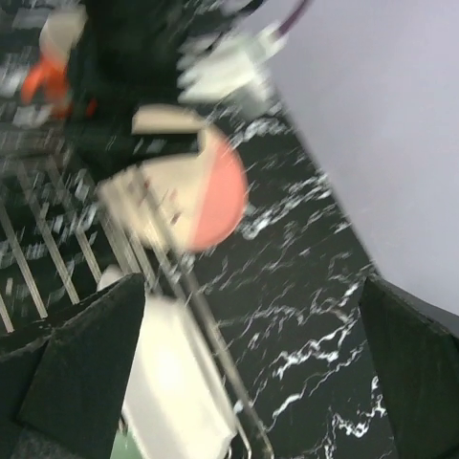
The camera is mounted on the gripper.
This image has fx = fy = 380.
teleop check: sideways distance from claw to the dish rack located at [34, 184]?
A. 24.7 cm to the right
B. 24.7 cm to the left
B
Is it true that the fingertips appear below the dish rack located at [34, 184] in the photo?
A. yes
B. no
A
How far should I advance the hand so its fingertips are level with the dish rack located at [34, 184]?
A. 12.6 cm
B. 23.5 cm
B
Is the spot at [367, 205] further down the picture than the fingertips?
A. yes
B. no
B
